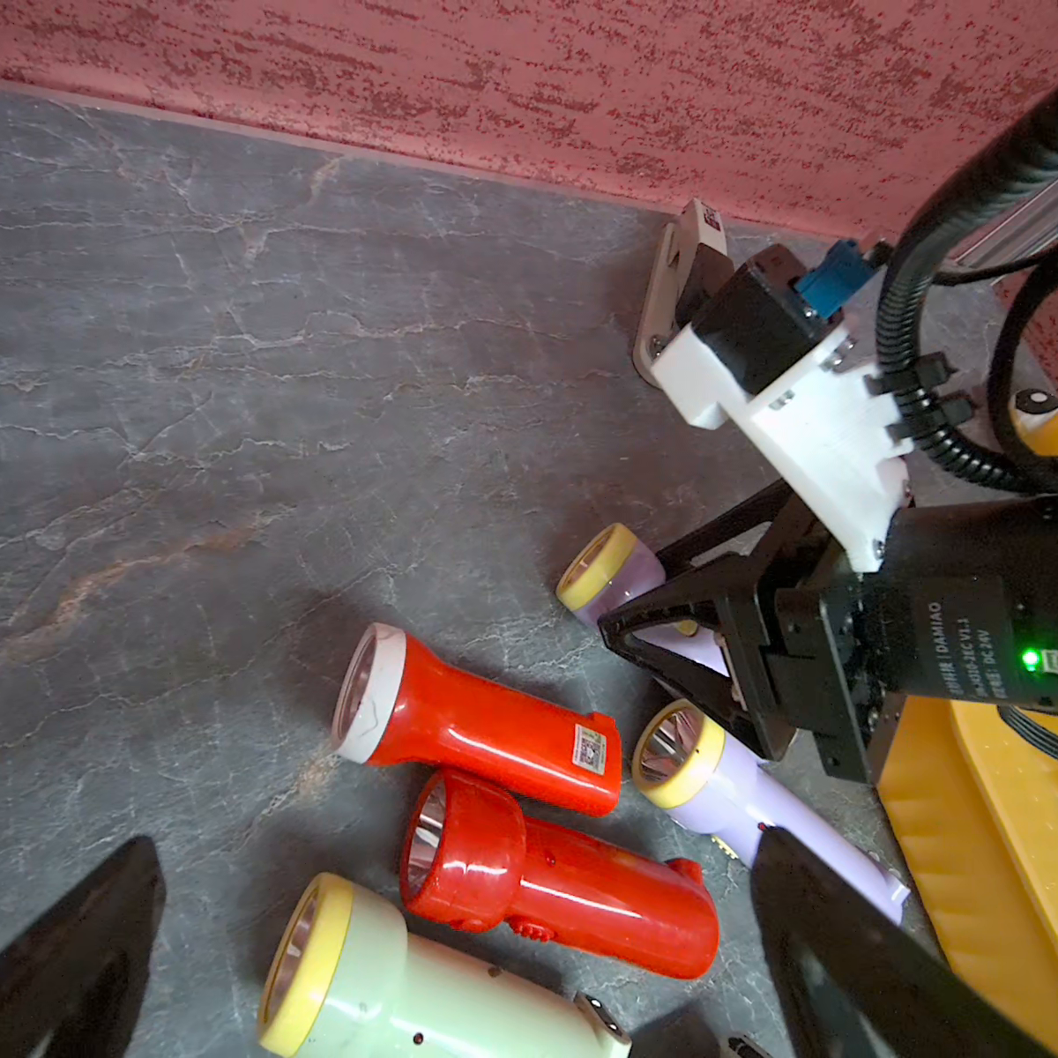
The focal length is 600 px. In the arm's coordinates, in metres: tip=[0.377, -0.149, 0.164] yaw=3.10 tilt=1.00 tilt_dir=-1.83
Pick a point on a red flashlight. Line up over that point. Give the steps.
Red flashlight: at (495, 868)
Where the gripper would land: (328, 864)
Offset right in the image ≈ 0.051 m
Offset up in the image ≈ -0.001 m
Image right, in the arm's axes = (cos(yaw), sin(yaw)) = (cos(3.10), sin(3.10)) = (-0.999, 0.042)
Image up, in the arm's axes = (-sin(yaw), cos(yaw)) = (-0.042, -0.999)
Move = offset right · image right + offset up · image up = 0.051 · (-0.999, 0.042) + (-0.001) · (-0.042, -0.999) = (-0.051, 0.003) m
Goal = tip + move = (0.377, -0.149) + (-0.051, 0.003) = (0.326, -0.146) m
Length of the move = √((-0.051)² + 0.003²) = 0.051 m
Lined up before the move (within 0.02 m)? 0.051 ≥ 0.02, so no
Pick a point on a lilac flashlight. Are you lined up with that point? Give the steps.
Lilac flashlight: at (702, 777)
Where the gripper would land: (328, 864)
Offset right in the image ≈ 0.140 m
Offset up in the image ≈ 0.029 m
Image right, in the arm's axes = (cos(yaw), sin(yaw)) = (cos(3.10), sin(3.10)) = (-0.999, 0.042)
Image up, in the arm's axes = (-sin(yaw), cos(yaw)) = (-0.042, -0.999)
Move = offset right · image right + offset up · image up = 0.140 · (-0.999, 0.042) + 0.029 · (-0.042, -0.999) = (-0.141, -0.023) m
Goal = tip + move = (0.377, -0.149) + (-0.141, -0.023) = (0.236, -0.172) m
Length of the move = √((-0.141)² + (-0.023)²) = 0.143 m
Lined up (within 0.02 m)? 0.143 ≥ 0.02, so no
